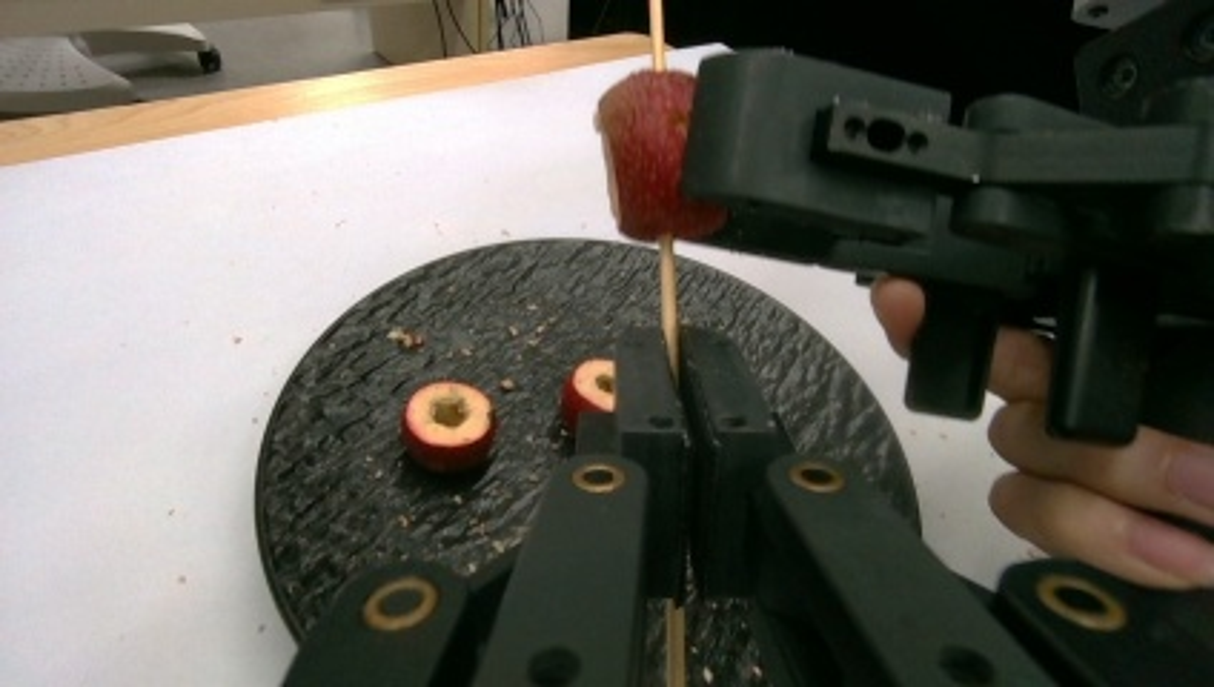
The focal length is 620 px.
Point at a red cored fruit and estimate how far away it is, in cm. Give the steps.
Location: (448, 422)
Opposite edges: (402, 426), (493, 426)
Apparent size = 493 − 402 = 91 px
Real size ≈ 2.7 cm
Depth = focal length × real size / apparent size = 620 × 2.7 / 91 = 18.4 cm
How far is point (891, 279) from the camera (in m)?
0.143
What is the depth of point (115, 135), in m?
0.351
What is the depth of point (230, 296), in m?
0.256
